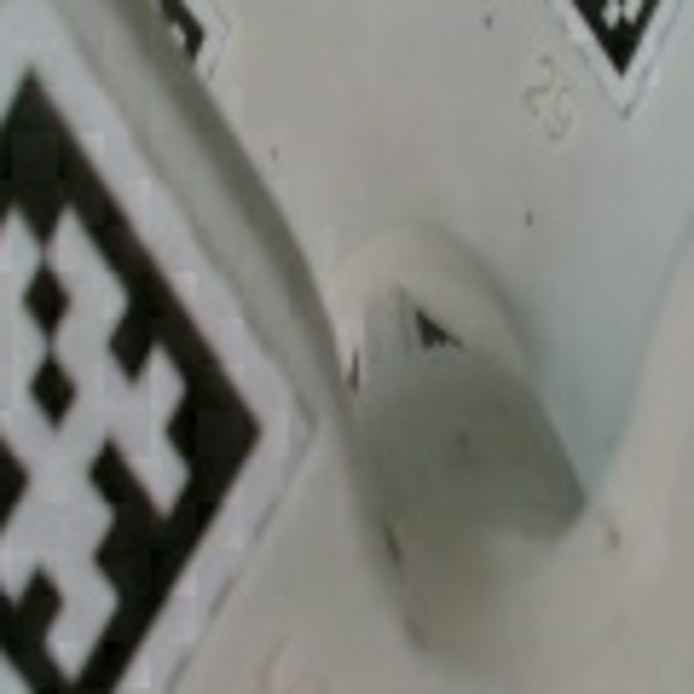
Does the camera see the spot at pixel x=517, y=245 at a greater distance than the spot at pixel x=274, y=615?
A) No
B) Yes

B

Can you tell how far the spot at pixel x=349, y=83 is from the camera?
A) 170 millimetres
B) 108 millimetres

A

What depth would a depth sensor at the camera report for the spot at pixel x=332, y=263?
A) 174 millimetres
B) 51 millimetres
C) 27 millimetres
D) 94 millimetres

A

